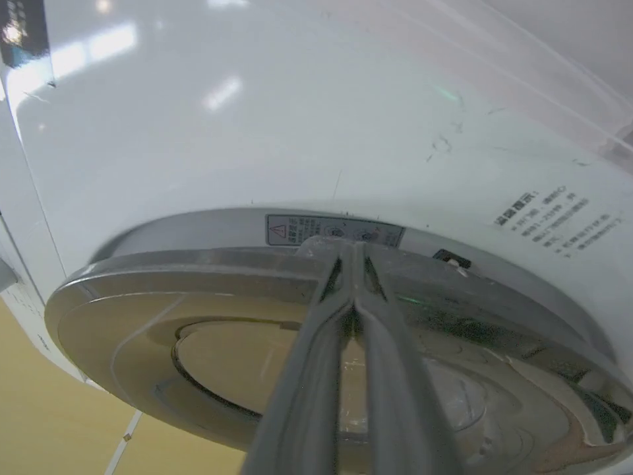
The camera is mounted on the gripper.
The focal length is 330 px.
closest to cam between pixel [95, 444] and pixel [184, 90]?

pixel [184, 90]

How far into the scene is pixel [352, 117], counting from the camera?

12.6 centimetres

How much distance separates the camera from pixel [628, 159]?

12.1 centimetres

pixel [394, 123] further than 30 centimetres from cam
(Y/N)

N

